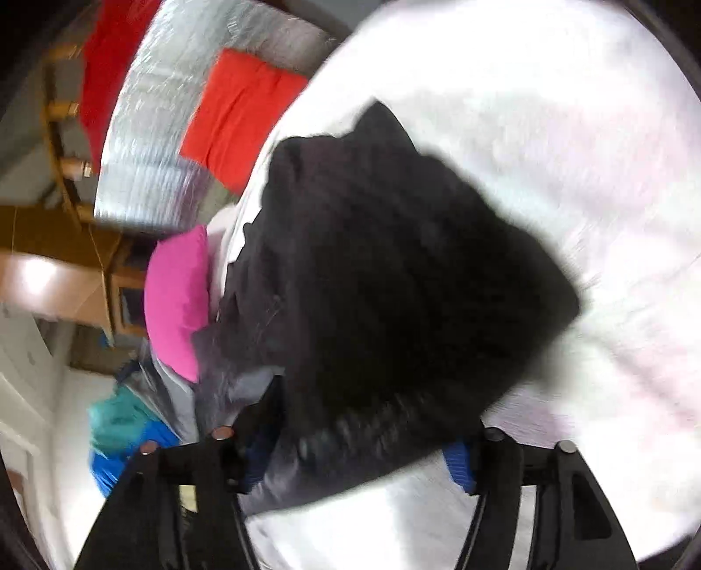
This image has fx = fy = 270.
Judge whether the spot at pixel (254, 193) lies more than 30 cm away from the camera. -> yes
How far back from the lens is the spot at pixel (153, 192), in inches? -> 29.8
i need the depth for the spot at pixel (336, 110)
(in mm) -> 335
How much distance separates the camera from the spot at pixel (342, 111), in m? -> 0.323
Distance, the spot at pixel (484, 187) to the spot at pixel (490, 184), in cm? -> 0.5
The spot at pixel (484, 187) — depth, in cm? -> 15.5
